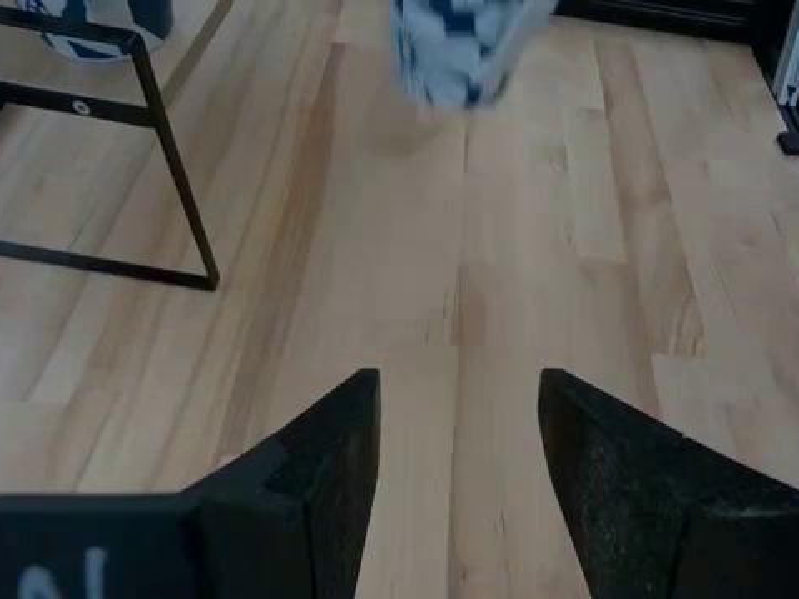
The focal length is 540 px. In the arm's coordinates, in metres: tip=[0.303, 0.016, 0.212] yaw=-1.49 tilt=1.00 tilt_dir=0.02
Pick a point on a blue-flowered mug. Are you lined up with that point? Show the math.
Blue-flowered mug: at (461, 39)
Spot straight below the gripper: (401, 590)
Offset right in the picture ~ 0.010 m
Offset up in the picture ~ 0.189 m
Picture right, in the arm's axes = (cos(yaw), sin(yaw)) = (cos(-1.49), sin(-1.49)) = (0.081, -0.997)
Picture up, in the arm's axes = (-sin(yaw), cos(yaw)) = (0.997, 0.081)
Move = offset right * picture right + offset up * picture up = 0.010 * (0.081, -0.997) + 0.189 * (0.997, 0.081) = (0.189, 0.005) m
Target = tip + move = (0.303, 0.016) + (0.189, 0.005) = (0.492, 0.021) m
Length of the move = sqrt(0.189**2 + 0.005**2) = 0.189 m
Lined up (within 0.02 m)? 0.189 >= 0.02, so no
